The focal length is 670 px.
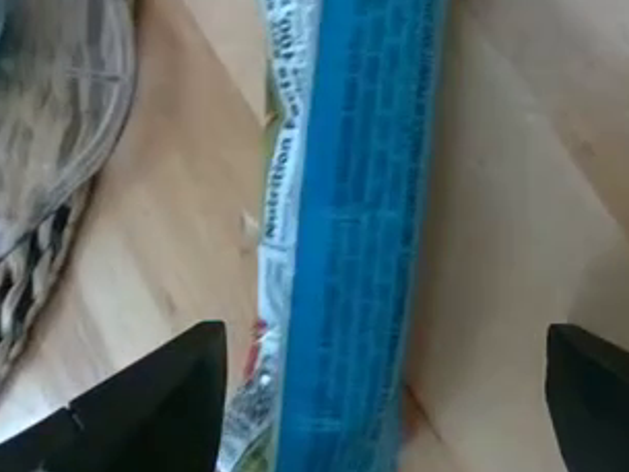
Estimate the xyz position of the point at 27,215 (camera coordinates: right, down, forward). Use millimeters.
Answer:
(-65, -5, 153)

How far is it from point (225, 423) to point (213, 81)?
6.6 centimetres

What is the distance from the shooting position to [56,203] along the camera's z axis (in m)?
0.150

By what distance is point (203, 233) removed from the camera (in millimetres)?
138

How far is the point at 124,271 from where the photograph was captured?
0.484 ft

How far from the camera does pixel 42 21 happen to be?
138 mm

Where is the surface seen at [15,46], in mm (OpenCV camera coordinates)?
(-63, -40, 140)

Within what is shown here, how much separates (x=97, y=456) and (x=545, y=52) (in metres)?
0.086

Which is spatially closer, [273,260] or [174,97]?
[273,260]

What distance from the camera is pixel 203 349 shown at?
94 millimetres

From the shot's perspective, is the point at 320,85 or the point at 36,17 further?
the point at 36,17

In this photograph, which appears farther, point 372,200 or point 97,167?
point 97,167

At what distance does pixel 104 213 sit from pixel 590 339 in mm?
103

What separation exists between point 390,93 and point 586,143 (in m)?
0.032

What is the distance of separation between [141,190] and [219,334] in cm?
5.3

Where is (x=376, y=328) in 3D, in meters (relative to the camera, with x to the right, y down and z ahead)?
(0.009, 0.014, 0.102)

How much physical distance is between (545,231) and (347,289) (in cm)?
3.4

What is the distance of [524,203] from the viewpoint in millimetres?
108

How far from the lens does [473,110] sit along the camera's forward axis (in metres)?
0.110

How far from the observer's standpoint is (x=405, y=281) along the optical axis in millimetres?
103

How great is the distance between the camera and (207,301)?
14.0 centimetres
